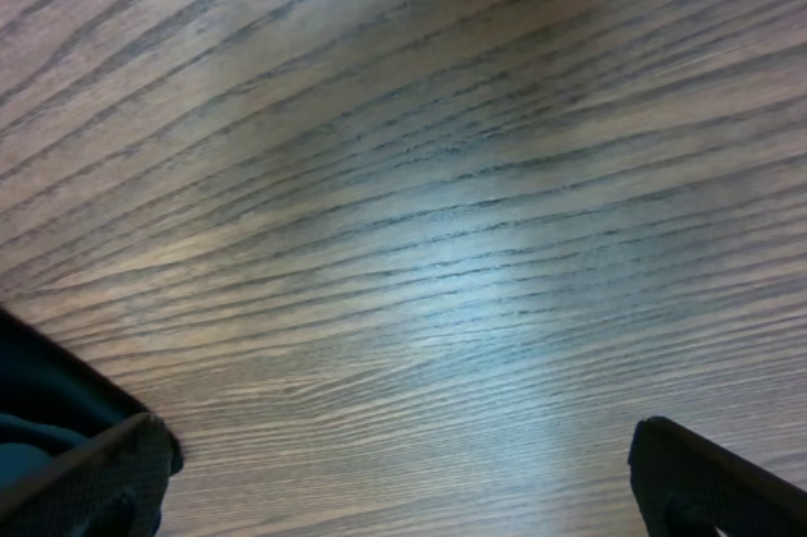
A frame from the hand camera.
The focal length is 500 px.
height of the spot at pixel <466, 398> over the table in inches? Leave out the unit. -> 0.0
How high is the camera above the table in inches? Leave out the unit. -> 4.8
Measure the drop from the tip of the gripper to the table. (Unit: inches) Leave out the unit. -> 2.6
